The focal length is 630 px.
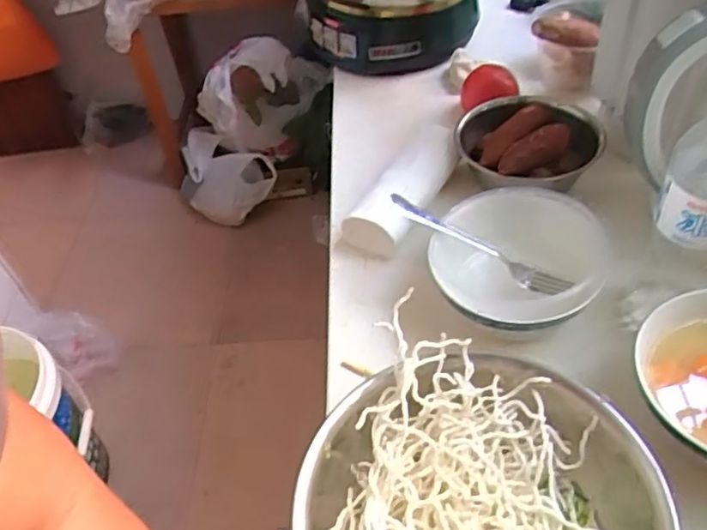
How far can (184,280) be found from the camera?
188.4 cm

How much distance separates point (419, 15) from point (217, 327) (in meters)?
1.115

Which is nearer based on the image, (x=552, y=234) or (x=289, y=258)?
(x=552, y=234)

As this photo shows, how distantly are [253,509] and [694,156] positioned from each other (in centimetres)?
110.5

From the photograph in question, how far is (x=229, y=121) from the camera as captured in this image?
6.146 ft

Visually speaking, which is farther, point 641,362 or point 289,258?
point 289,258

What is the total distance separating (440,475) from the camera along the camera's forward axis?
440mm

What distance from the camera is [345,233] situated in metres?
0.671

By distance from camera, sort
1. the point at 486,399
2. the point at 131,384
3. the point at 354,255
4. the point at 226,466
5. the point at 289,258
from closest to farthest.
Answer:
the point at 486,399
the point at 354,255
the point at 226,466
the point at 131,384
the point at 289,258

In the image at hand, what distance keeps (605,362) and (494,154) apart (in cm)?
25.8

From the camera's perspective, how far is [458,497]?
0.430m

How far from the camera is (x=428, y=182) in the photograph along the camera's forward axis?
67.8 cm

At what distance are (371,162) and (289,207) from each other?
1.409 meters

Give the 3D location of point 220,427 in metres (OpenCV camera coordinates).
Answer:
(-0.310, 0.378, 1.464)

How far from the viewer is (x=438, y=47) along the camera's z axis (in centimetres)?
89.7

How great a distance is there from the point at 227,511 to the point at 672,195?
43.78 inches

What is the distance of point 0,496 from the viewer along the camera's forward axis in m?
0.237

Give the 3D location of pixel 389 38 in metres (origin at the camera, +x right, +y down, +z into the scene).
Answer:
(0.050, -0.314, 0.872)

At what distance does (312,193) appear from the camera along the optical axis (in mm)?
2061

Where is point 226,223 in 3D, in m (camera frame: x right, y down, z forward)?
(-0.405, -0.133, 2.015)

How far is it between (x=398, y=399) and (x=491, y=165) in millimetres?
343

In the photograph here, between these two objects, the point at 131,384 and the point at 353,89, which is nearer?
the point at 353,89

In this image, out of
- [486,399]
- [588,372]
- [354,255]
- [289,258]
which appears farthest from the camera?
[289,258]
